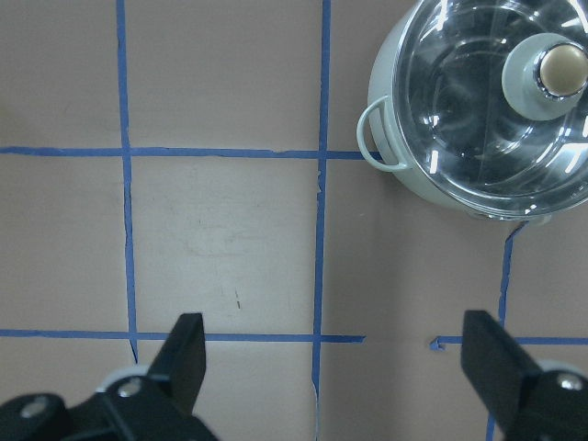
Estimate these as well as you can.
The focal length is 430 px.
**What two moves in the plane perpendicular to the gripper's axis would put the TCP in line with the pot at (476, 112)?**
16.0 cm to the right and 8.7 cm up

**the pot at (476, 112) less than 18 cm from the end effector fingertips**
no

